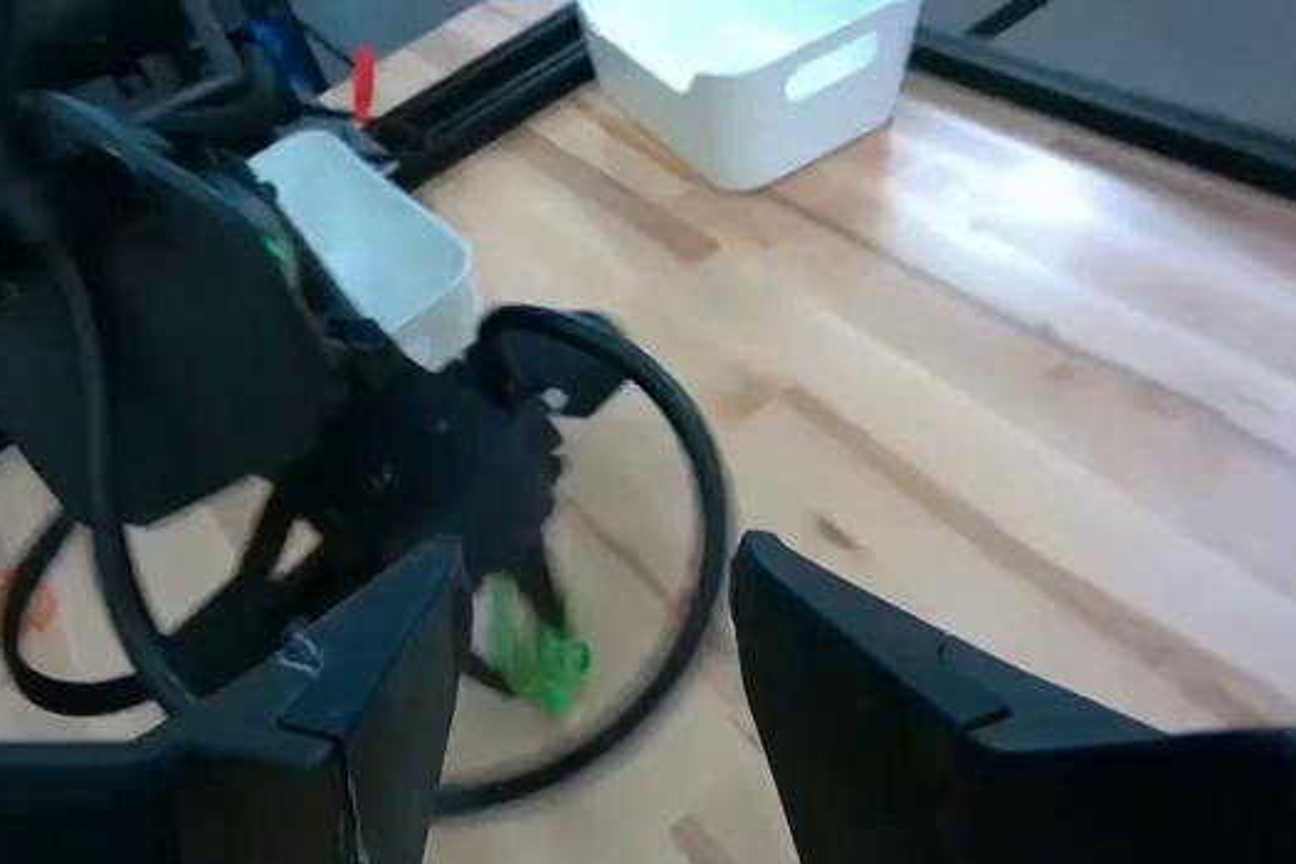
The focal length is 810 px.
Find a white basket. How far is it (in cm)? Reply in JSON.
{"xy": [756, 77], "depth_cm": 40.7}
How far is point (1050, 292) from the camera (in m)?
0.376
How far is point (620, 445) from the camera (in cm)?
38.4
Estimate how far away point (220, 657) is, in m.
0.225
